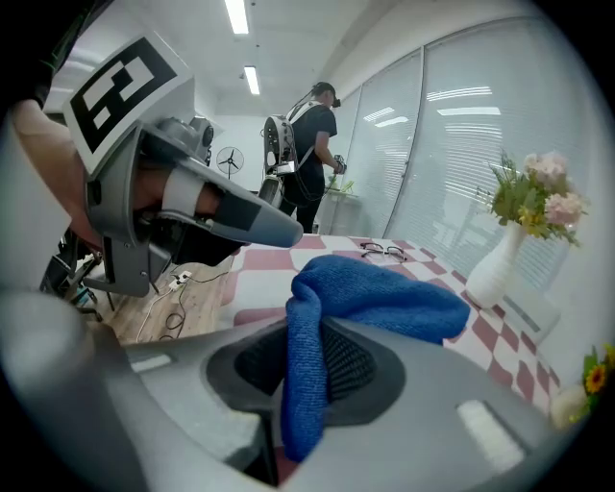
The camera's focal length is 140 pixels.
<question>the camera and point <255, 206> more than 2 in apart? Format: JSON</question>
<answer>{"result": true}</answer>
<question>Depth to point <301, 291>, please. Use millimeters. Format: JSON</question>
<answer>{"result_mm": 114}</answer>
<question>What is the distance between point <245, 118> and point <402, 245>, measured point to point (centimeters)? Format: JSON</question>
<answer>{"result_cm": 475.6}</answer>
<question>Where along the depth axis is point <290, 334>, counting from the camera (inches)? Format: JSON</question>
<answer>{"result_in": 3.6}</answer>
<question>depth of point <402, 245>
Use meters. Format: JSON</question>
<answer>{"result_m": 0.437}</answer>
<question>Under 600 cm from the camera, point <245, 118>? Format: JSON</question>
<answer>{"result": true}</answer>
